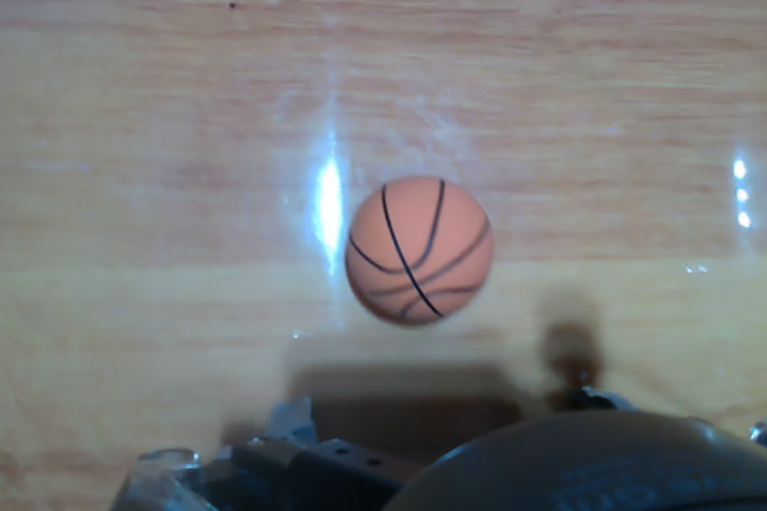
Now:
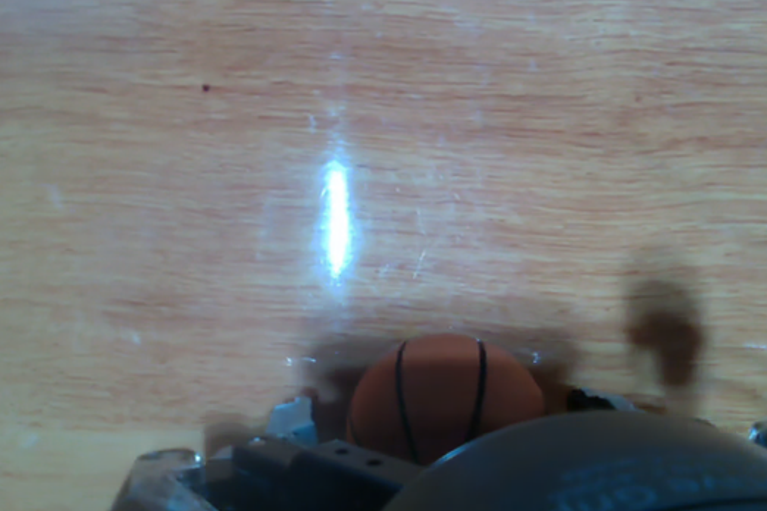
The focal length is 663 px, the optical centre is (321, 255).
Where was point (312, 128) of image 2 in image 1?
[315, 36]
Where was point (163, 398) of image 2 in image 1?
[205, 241]
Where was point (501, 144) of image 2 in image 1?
[457, 47]
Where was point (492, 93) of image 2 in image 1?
[450, 8]
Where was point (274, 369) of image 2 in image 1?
[288, 218]
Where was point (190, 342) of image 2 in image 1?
[224, 199]
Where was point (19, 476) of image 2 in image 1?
[96, 301]
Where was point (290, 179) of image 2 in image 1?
[299, 76]
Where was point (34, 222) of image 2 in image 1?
[102, 110]
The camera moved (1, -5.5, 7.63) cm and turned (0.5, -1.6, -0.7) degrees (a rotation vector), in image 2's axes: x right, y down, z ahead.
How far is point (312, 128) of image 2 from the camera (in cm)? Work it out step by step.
In image 1: (315, 36)
Lens distortion: small
With the camera's turn undone = (315, 36) rotated by (-0.5, 1.6, 0.7) degrees = (336, 42)
Parallax in y = 42 − 128 = -86 px
Pixels from centre = 42 − 255 = -213 px
Depth = (focal length × move down − pixels from centre × move ahead) / parallax = (663 × (-5.5) − (-213) × 7.63) / (-86) = (-3646.5 − (-1625.19)) / (-86) = -2021.31 / (-86) = 23.5 cm
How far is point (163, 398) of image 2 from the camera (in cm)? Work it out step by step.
In image 1: (205, 241)
Lens distortion: small
With the camera's turn undone = (205, 241) rotated by (-0.5, 1.6, 0.7) degrees = (224, 246)
Parallax in y = 246 − 398 = -152 px
Pixels from centre = 246 − 255 = -9 px
Depth = (focal length × move down − pixels from centre × move ahead) / parallax = (663 × (-5.5) − (-9) × 7.63) / (-152) = (-3646.5 − (-68.67)) / (-152) = -3577.83 / (-152) = 23.5 cm
